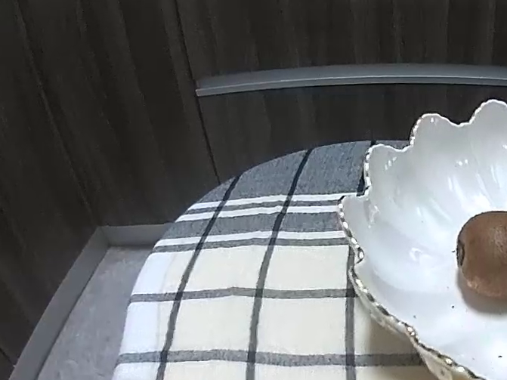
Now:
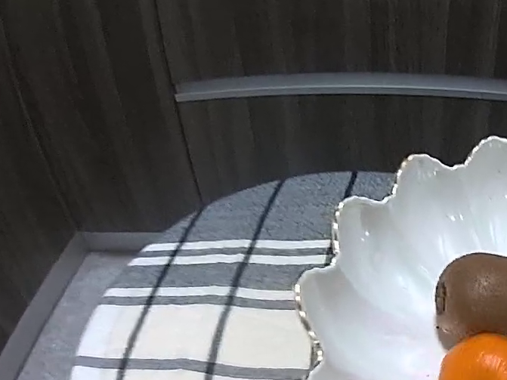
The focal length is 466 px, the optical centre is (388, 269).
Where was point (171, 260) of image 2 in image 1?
[216, 214]
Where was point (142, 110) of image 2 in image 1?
[164, 106]
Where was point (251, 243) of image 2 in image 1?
[287, 198]
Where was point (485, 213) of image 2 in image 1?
[488, 159]
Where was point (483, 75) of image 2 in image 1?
[483, 63]
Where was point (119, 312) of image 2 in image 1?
[172, 256]
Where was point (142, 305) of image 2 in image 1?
[193, 249]
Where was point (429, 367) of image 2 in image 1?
[448, 282]
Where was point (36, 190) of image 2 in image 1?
[59, 186]
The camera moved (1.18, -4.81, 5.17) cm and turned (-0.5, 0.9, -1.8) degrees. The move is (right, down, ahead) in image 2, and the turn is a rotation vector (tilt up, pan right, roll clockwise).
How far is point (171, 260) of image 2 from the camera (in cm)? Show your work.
Same point in image 1: (216, 214)
Lens distortion: too large to triangulate
Depth ≈ 32.7 cm
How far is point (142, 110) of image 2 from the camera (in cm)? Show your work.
Same point in image 1: (164, 106)
Lens distortion: too large to triangulate
Depth ≈ 74.1 cm
